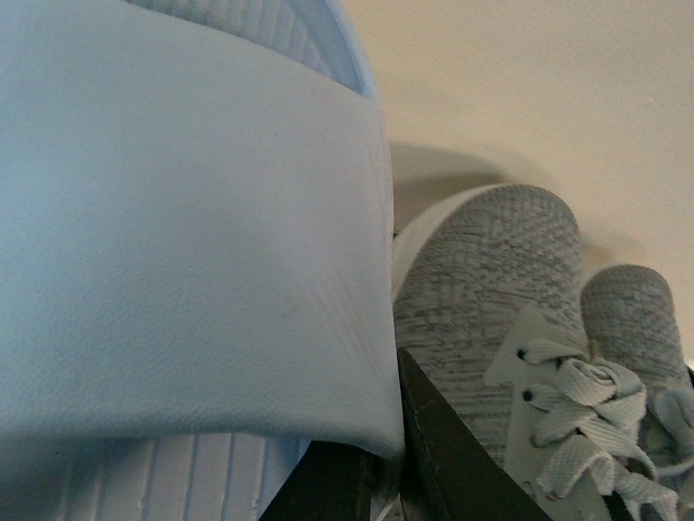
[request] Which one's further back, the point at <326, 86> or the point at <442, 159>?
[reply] the point at <442, 159>
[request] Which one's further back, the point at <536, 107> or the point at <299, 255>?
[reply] the point at <536, 107>
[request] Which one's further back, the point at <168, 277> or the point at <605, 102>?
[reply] the point at <605, 102>
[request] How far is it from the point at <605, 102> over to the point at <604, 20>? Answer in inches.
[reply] 1.5 inches
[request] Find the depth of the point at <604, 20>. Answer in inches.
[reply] 5.7 inches
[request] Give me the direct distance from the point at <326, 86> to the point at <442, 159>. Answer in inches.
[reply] 5.9 inches
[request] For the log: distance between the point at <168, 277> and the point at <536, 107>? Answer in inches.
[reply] 6.9 inches
